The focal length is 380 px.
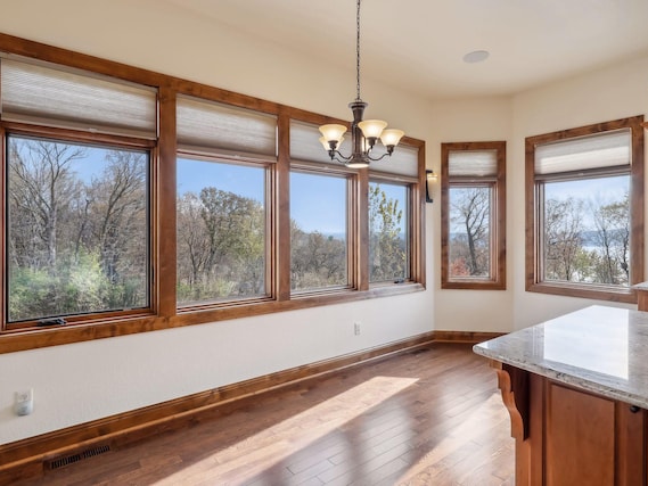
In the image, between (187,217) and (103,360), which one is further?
(187,217)

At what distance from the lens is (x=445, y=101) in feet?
16.1

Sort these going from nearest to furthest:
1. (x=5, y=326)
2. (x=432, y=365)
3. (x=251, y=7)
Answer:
(x=5, y=326)
(x=251, y=7)
(x=432, y=365)

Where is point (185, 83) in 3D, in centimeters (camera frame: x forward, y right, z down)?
(288, -106, -121)

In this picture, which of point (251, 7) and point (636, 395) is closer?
point (636, 395)

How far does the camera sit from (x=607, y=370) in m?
1.32

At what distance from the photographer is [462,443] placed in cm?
259

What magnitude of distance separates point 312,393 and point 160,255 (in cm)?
176

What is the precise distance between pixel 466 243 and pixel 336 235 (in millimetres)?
1939

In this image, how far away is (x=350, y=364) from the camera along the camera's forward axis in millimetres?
3997

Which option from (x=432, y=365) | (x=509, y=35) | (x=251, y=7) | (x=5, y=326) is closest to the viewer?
(x=5, y=326)

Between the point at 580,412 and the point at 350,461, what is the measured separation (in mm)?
1397

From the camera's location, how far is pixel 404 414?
2.98 metres

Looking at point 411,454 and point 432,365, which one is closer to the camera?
point 411,454

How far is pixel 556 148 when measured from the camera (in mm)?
4531

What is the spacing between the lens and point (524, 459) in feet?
5.37

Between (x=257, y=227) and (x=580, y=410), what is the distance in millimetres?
2642

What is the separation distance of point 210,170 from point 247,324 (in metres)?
1.34

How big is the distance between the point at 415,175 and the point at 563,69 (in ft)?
5.99

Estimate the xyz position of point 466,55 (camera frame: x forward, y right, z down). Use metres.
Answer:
(3.76, 1.36, -1.81)

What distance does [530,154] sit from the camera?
4.70 m

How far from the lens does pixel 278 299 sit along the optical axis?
3453mm

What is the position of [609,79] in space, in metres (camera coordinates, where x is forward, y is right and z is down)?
(4.11, 2.96, -1.70)
